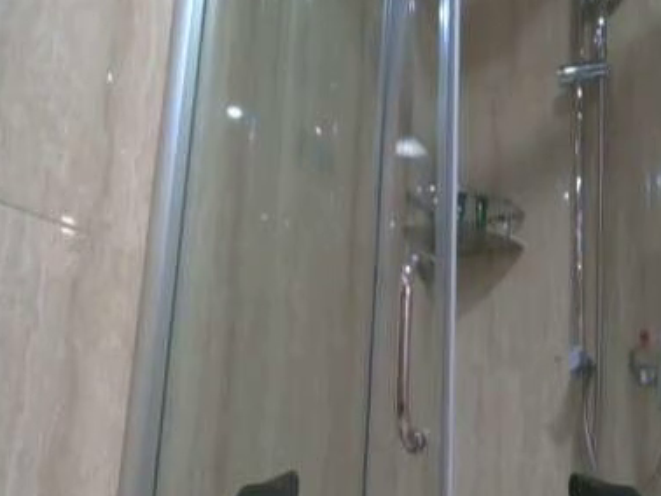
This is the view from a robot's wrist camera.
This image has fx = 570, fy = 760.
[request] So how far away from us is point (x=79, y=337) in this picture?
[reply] I'd say 30.8 in.
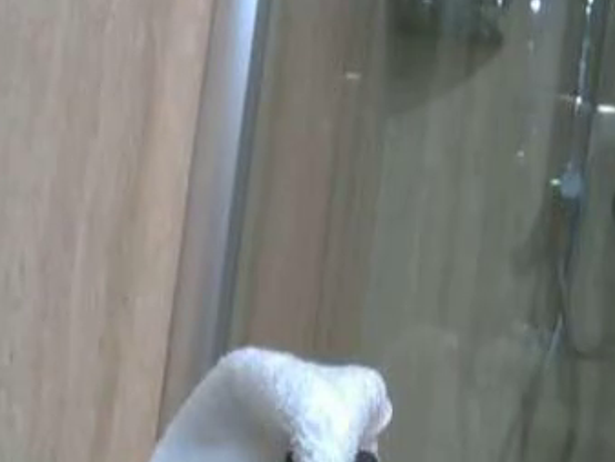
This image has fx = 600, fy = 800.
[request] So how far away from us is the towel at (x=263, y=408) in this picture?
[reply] I'd say 7.4 in.
